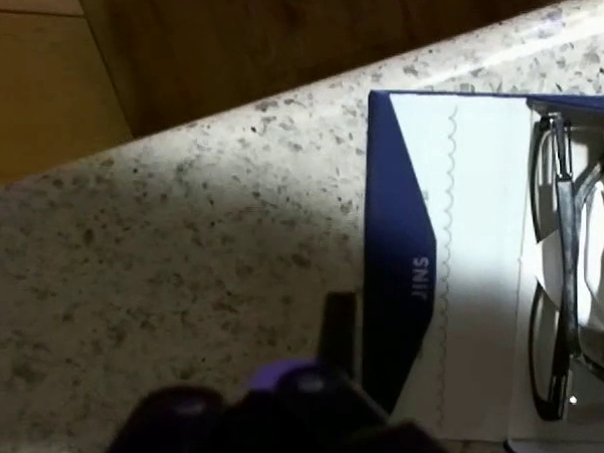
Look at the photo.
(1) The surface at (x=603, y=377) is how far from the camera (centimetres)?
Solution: Its depth is about 31.1 centimeters.
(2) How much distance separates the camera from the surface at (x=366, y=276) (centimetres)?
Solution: I'd say 34.0 centimeters.
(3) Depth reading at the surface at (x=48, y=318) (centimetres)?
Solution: Estimated at 37.8 centimeters.
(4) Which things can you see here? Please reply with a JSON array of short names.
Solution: ["eyeglasses", "blue and white case", "speckled countertop", "brown wooden surface", "dark gripper"]
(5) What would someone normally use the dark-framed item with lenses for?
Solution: Helping them see clearly
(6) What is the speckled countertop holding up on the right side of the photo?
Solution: An open case with eyeglasses inside
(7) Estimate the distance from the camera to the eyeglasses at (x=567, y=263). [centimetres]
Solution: Its depth is about 30.4 centimeters.
